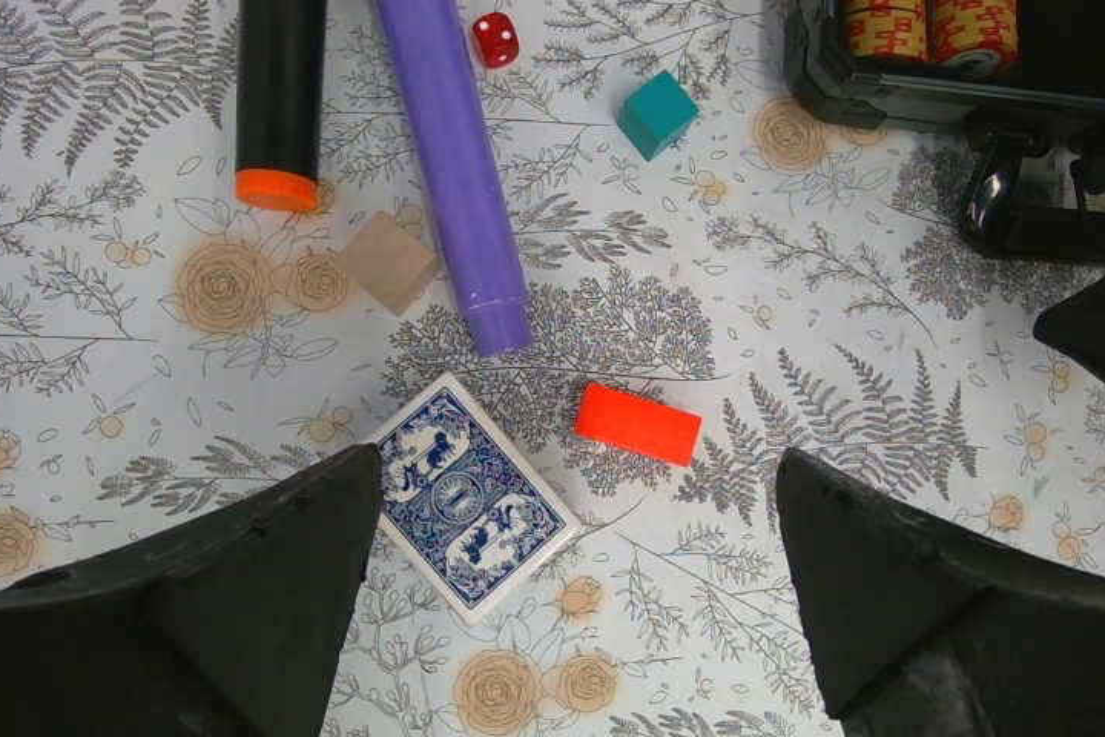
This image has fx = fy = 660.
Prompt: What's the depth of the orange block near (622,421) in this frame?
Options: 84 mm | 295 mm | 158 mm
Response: 295 mm

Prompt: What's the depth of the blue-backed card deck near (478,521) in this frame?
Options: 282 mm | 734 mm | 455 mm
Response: 282 mm

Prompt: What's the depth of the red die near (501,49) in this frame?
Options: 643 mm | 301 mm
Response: 301 mm

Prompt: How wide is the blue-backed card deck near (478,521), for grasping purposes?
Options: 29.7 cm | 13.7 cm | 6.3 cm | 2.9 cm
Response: 6.3 cm

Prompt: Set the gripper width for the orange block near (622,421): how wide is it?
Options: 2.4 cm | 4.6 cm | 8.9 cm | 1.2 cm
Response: 2.4 cm

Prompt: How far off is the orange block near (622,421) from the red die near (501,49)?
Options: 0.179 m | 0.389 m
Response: 0.179 m

